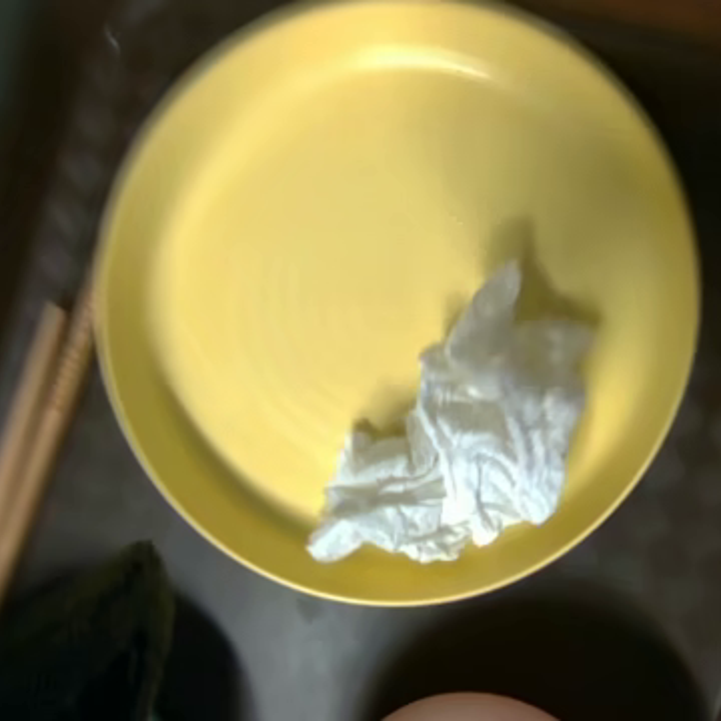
I need to move sideways to line up with the yellow plate @ (397, 141), and the move is 1.3 centimetres to the left.
The gripper's vertical error to the yellow plate @ (397, 141), expressed in its own frame, is 4.7 centimetres up.
The forward offset of the yellow plate @ (397, 141) from the gripper's fingertips along the tool axis is 14.8 centimetres.
